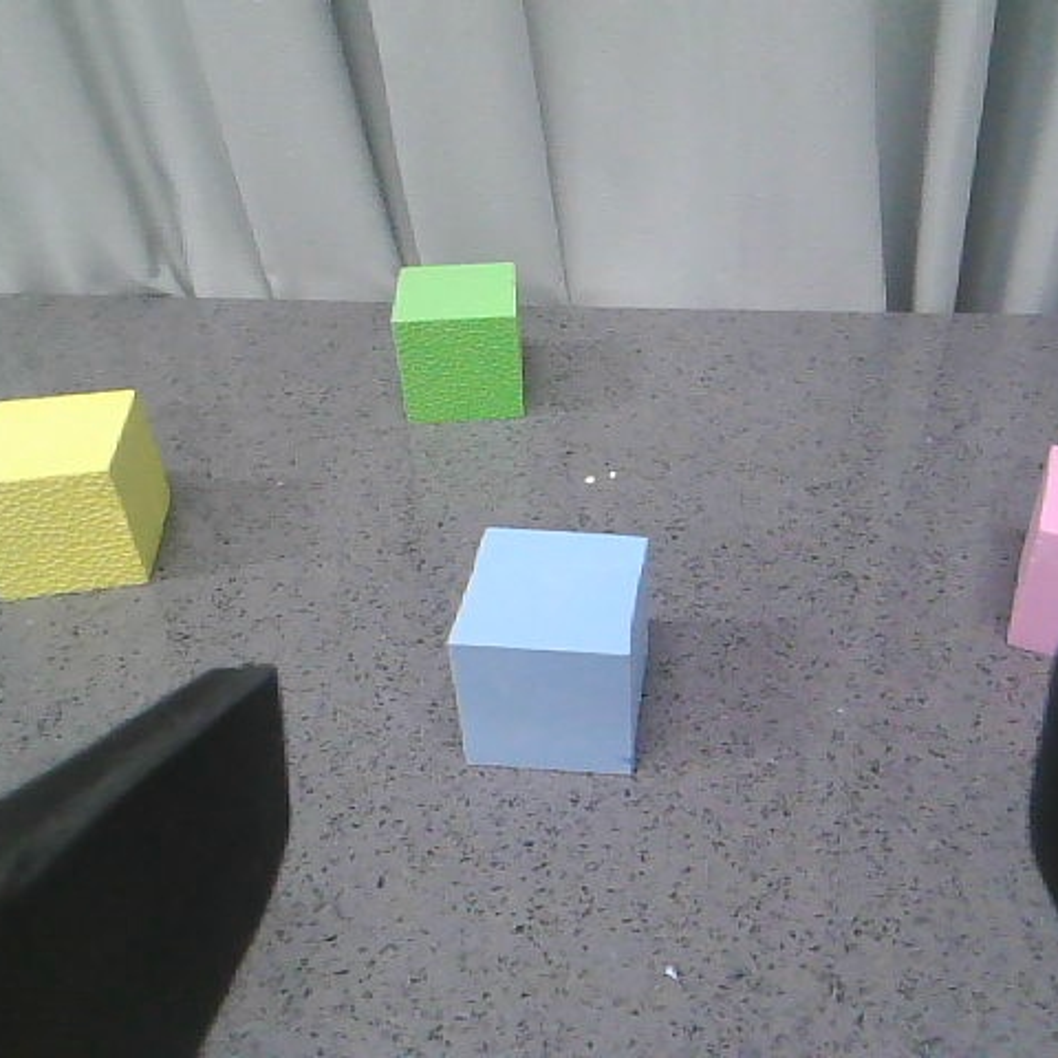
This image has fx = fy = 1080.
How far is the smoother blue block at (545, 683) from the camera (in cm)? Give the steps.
Actual size ≈ 8.4 cm
Edge pixels: (541, 768), (555, 531)
Apparent size = √((555 − 541)² + (768 − 531)²) = 237 px
Distance from the camera = focal length × actual size ÷ apparent size = 1080 × 8.4 ÷ 237 = 38.3 cm
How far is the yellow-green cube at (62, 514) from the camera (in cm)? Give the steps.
Actual size ≈ 8.4 cm
Edge pixels: (47, 397), (72, 592)
Apparent size = √((72 − 47)² + (592 − 397)²) = 197 px
Distance from the camera = focal length × actual size ÷ apparent size = 1080 × 8.4 ÷ 197 = 46.1 cm
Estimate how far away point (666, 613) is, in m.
0.450
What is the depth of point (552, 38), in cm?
59.7
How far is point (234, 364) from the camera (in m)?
0.617
